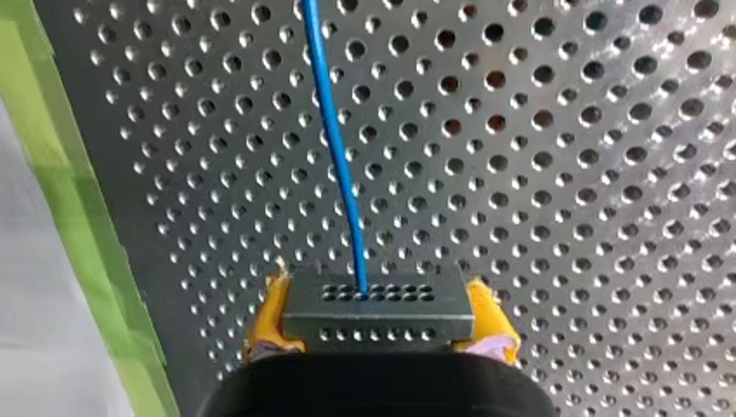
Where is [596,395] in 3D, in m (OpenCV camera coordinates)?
(0.136, 0.103, 0.315)

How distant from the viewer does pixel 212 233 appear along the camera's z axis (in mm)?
303

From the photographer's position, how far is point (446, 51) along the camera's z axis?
0.752 ft

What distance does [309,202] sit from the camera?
28.3cm

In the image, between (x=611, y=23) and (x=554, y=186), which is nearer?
(x=611, y=23)

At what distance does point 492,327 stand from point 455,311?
0.034 feet

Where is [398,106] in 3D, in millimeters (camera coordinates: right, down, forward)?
(13, -55, 246)

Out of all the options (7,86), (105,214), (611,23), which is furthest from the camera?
(105,214)

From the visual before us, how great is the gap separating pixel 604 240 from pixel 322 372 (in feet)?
0.721

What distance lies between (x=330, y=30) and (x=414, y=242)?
0.379 feet

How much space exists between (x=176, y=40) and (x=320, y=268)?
0.140 meters

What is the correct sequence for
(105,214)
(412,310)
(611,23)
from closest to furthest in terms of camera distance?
(412,310), (611,23), (105,214)

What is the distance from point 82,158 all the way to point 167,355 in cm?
14.9

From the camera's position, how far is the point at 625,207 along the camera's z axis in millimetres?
251

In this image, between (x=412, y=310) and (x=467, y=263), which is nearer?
(x=412, y=310)

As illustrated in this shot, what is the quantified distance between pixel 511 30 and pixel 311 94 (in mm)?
94

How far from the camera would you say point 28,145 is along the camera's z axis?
295mm

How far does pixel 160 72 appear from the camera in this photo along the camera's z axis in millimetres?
260

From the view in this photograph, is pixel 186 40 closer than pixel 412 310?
No

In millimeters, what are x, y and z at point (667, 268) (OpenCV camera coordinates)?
(150, 23, 265)

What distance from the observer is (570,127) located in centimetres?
23.6

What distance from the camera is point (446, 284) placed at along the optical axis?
0.124m

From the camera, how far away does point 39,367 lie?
0.411 metres
